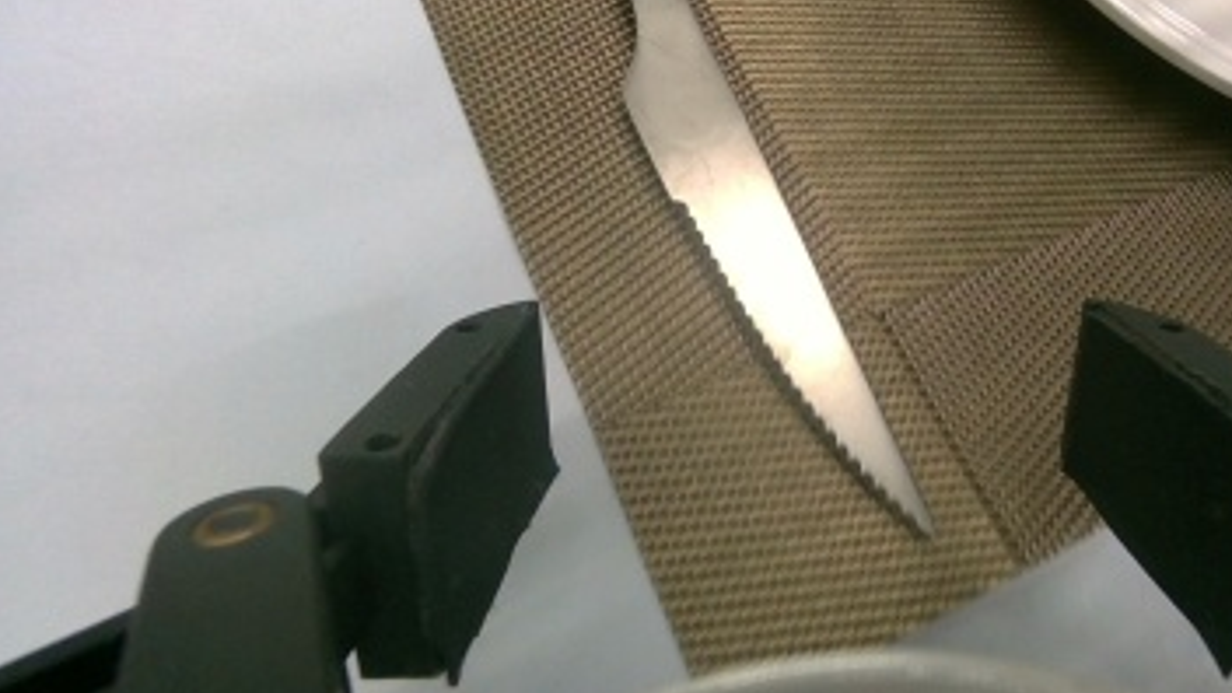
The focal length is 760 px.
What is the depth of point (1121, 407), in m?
0.088
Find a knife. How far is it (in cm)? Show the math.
Position in the image: (761, 253)
Edge pixels: (698, 237), (783, 196)
Apparent size = √((783 − 698)² + (237 − 196)²) = 94 px
Real size ≈ 1.8 cm
Distance = focal length × real size / apparent size = 760 × 1.8 / 94 = 14.6 cm
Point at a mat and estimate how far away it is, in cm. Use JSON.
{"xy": [971, 145], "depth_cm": 15.7}
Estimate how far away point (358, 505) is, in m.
0.064
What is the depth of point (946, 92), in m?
0.162
